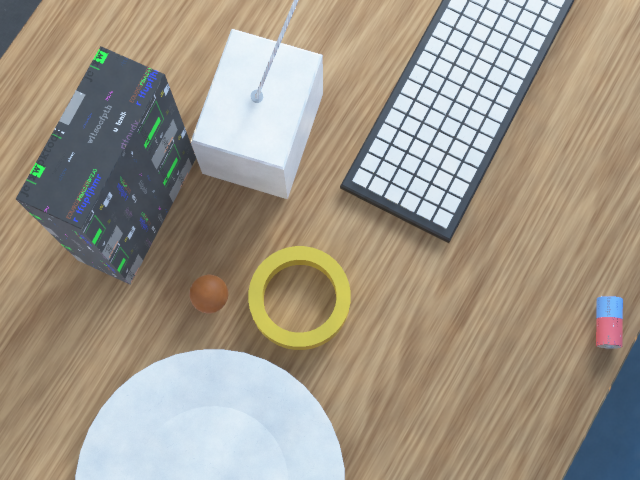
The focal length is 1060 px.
Q1. Range to the ball at (208, 294)? Give it in cm.
A1. 106.9

Q2. Give an estimate of the distance between the box at (111, 166) and point (465, 86). Give it in cm.
A2. 42.8

Q3. Tell which is farther away: the box at (111, 166) or the battery at (609, 322).
A3. battery

Q4. Give the depth of point (162, 80) relative to the camera. Give it in cm.
A4. 92.3

Q5. Can you tell how far point (442, 211) is from the camera? Give it in cm.
A5. 111.2

Q6. Checking: how far is point (423, 48) from my camera right now? Give it in cm.
A6. 116.0

Q7. What distance separates the battery at (609, 322) from the ball at (208, 294)? Give it in cm.
A7. 40.7

Q8. the depth at point (19, 71)? Give it in cm.
A8. 117.1

